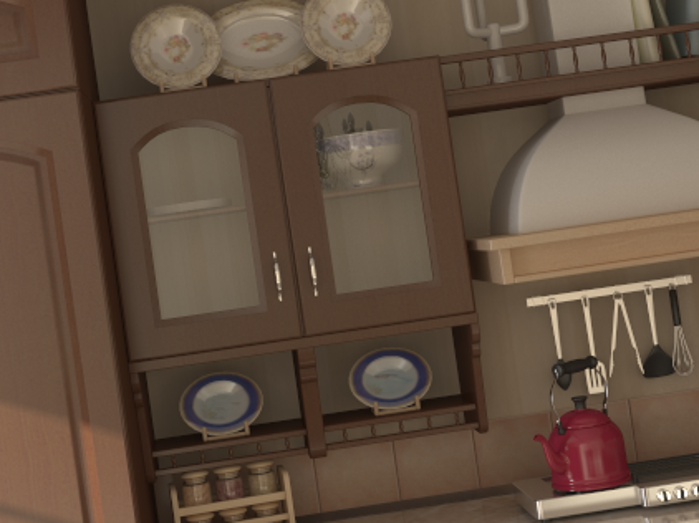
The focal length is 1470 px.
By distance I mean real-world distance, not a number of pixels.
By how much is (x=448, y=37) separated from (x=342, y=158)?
1.73 feet

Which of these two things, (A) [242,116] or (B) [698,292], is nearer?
(A) [242,116]

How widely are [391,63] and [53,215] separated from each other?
87 cm

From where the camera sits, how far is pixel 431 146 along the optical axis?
11.1 feet

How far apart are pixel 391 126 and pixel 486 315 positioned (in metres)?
0.60

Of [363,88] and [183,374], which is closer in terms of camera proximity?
[363,88]

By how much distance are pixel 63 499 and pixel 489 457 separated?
3.80 ft

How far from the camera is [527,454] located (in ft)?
12.2

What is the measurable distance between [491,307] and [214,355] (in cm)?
76

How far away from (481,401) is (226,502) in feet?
2.10

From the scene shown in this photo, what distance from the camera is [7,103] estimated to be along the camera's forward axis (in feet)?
9.87

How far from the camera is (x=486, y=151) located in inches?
146

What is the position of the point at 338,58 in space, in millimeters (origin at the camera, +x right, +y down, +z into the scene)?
(-26, -479, 3449)

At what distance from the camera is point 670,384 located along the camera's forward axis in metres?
3.76

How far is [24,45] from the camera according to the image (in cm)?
302

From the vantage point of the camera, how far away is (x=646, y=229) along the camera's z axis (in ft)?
10.9

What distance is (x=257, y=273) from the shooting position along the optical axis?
336 centimetres

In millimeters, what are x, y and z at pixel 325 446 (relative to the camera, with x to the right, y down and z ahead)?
(-57, 430, 3453)

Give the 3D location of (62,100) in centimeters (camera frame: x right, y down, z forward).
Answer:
(-60, -34, 302)

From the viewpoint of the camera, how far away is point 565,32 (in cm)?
354
